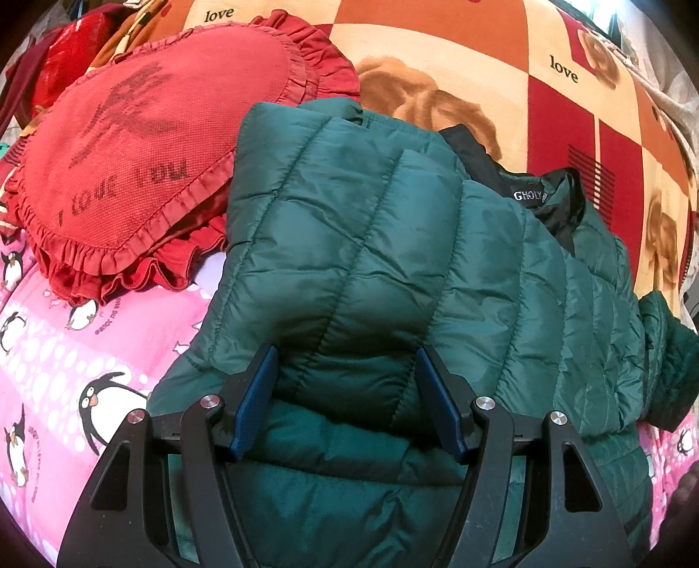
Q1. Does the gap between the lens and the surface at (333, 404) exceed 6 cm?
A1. yes

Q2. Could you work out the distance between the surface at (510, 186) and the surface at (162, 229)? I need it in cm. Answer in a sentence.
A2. The actual distance between the surface at (510, 186) and the surface at (162, 229) is close to 28.4 cm.

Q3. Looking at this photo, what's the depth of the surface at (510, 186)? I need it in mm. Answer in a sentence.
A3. Looking through the camera, the surface at (510, 186) is about 189 mm away.

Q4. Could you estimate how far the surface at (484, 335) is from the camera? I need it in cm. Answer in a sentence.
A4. From the lens, the surface at (484, 335) is about 12.1 cm away.

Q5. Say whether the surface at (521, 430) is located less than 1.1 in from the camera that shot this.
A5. no

